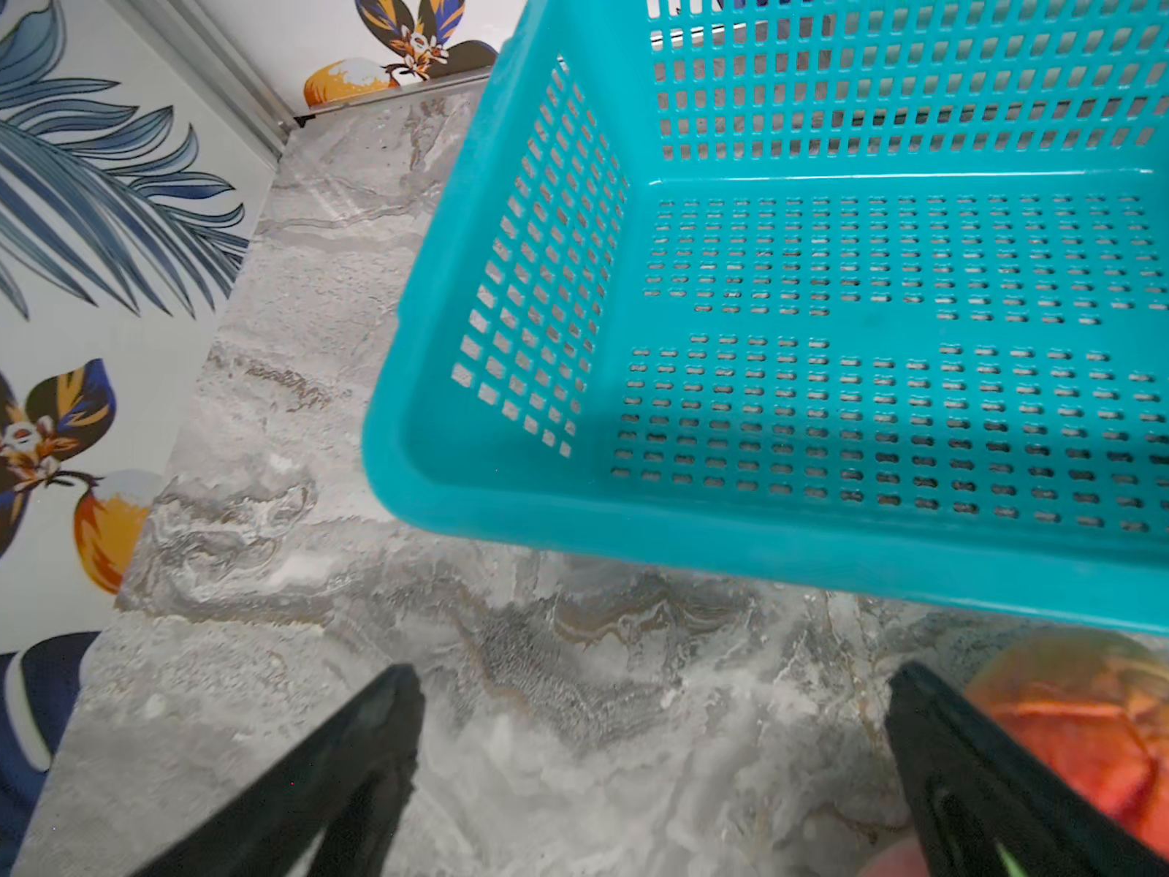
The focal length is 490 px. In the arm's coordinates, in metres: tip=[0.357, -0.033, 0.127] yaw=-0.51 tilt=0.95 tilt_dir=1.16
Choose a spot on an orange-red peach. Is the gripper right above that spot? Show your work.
Orange-red peach: pixel (1129, 751)
Where the gripper would land: (699, 686)
Error right in the picture ≈ 0.111 m
Error up in the picture ≈ -0.014 m
Picture right, in the arm's axes = (cos(yaw), sin(yaw)) = (cos(-0.51), sin(-0.51)) = (0.873, -0.488)
Picture up, in the arm's axes = (-sin(yaw), cos(yaw)) = (0.488, 0.873)
Move = error right × picture right + error up × picture up = 0.111 × (0.873, -0.488) + (-0.014) × (0.488, 0.873) = (0.090, -0.066) m
Target = tip + move = (0.357, -0.033) + (0.090, -0.066) = (0.447, -0.099) m
Distance to move = √(0.090² + (-0.066)²) = 0.112 m
Lined up (within 0.02 m)? 0.112 ≥ 0.02, so no
